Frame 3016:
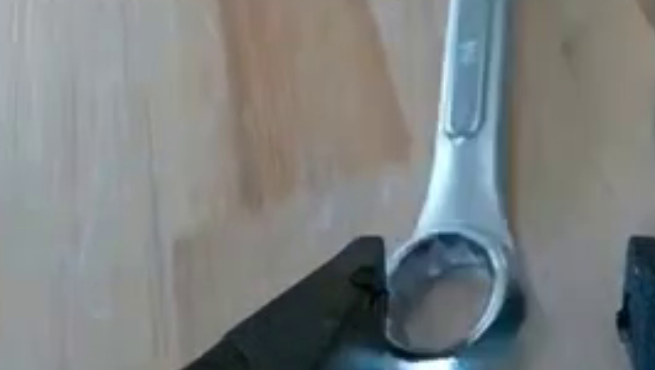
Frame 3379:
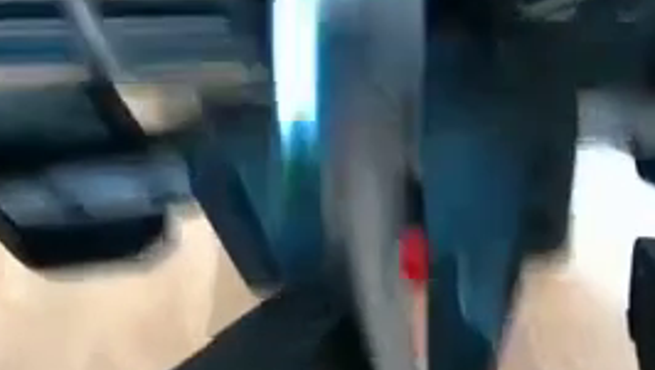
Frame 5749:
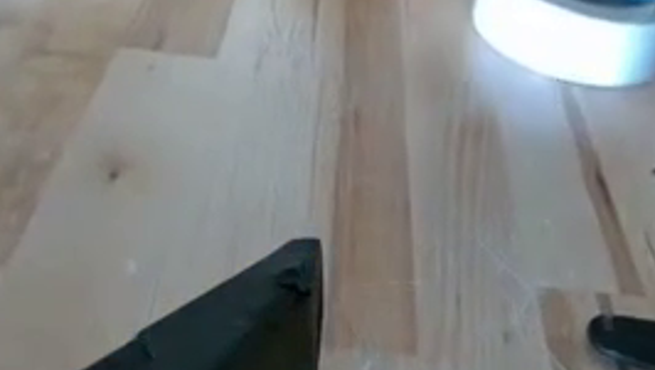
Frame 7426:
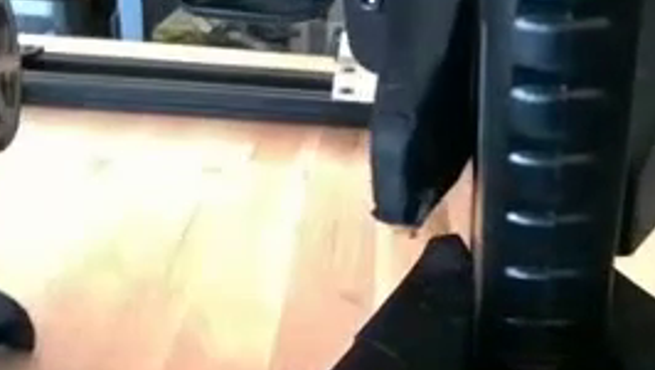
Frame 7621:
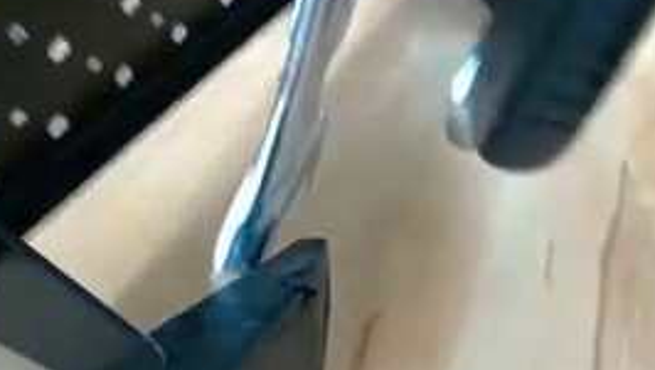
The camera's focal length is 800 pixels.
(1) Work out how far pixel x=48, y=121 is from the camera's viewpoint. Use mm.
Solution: Pixel x=48, y=121 sits about 202 mm away.
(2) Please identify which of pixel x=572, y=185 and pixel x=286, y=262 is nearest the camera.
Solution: I'd say pixel x=286, y=262.
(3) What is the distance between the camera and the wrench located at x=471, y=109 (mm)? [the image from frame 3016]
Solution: Close to 127 mm.
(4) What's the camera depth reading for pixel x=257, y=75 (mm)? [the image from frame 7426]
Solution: Looks like 659 mm.
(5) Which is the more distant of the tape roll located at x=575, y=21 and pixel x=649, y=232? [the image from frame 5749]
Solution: The tape roll located at x=575, y=21 is further away.
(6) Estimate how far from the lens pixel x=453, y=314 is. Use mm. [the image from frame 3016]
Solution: Close to 116 mm.
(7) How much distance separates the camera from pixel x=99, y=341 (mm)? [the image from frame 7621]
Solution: Close to 182 mm.
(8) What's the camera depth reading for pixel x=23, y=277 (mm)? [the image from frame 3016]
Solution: It's 150 mm away.
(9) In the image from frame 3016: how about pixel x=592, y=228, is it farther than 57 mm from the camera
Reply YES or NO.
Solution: YES
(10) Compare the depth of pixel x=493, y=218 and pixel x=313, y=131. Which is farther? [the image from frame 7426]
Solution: I think pixel x=313, y=131.
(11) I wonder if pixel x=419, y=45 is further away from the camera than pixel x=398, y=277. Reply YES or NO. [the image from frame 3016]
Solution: YES
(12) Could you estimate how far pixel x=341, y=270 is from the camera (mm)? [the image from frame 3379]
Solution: It's 94 mm away.
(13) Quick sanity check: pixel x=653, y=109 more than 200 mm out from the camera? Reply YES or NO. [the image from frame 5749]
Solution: YES
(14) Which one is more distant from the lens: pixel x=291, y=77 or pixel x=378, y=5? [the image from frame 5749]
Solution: Pixel x=378, y=5 is deeper.
